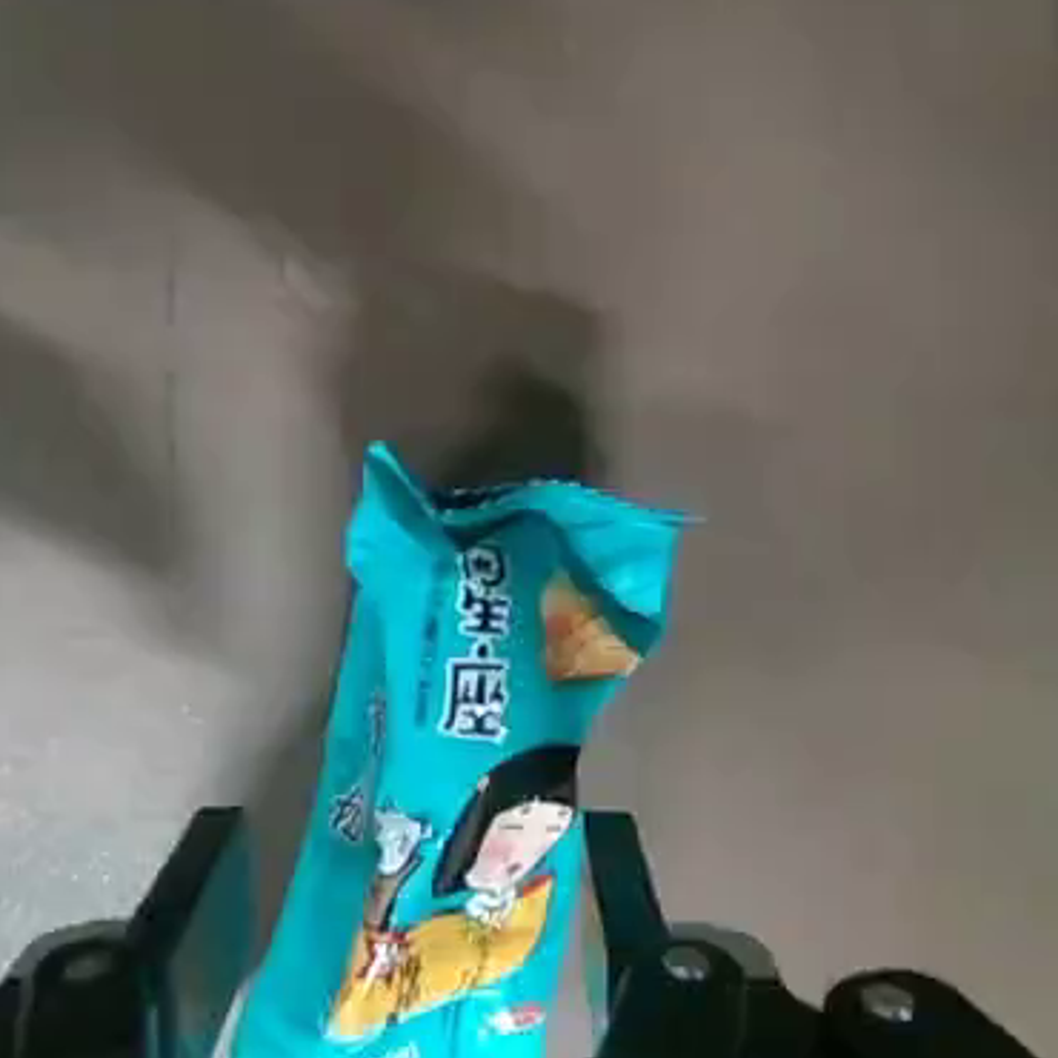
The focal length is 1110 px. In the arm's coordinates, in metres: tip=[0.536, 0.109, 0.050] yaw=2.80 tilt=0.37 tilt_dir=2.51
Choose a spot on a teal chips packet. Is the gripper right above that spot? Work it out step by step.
Teal chips packet: at (453, 779)
Going straight down, the gripper lands at: (411, 839)
Gap right in the image: about 0.007 m
Gap up in the image: about 0.008 m
Image right, in the arm's axes = (cos(yaw), sin(yaw)) = (cos(2.80), sin(2.80)) = (-0.942, 0.335)
Image up, in the arm's axes = (-sin(yaw), cos(yaw)) = (-0.335, -0.942)
Move = gap right * image right + gap up * image up = 0.007 * (-0.942, 0.335) + 0.008 * (-0.335, -0.942) = (-0.009, -0.005) m
Goal = tip + move = (0.536, 0.109) + (-0.009, -0.005) = (0.527, 0.104) m
Length of the move = sqrt((-0.009)^2 + (-0.005)^2) = 0.010 m
Lined up (within 0.02 m)? 0.010 < 0.02, so yes
